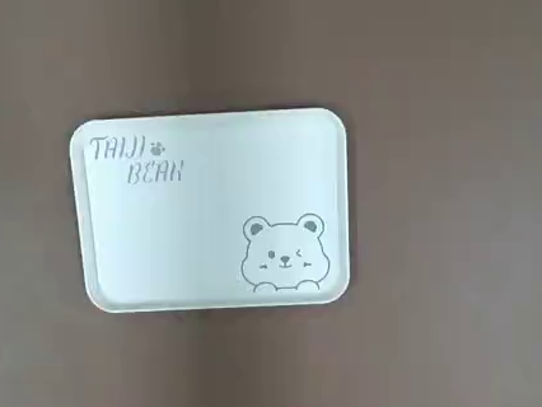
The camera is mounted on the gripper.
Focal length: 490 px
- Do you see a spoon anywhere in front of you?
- No, there's no spoon.
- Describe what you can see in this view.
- A pale rectangular tray with rounded corners lies on a plain brown surface. It has grey lettering near its upper left corner and a line drawing of a winking bear at its lower right. Nothing is resting on the tray.
- Estimate the distance from the camera to the cream-white tray @ [209, 209]. Answer in centimeters.
- 56.4 centimetres.
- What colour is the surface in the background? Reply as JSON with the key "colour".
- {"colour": "brown"}
- Guess how far the surface at [148, 210] is from the lens. Answer in centimeters.
- 56.5 centimetres.
- Along the viewing direction, how far away is the surface at [107, 249] (centimeters)?
- 57.0 centimetres.
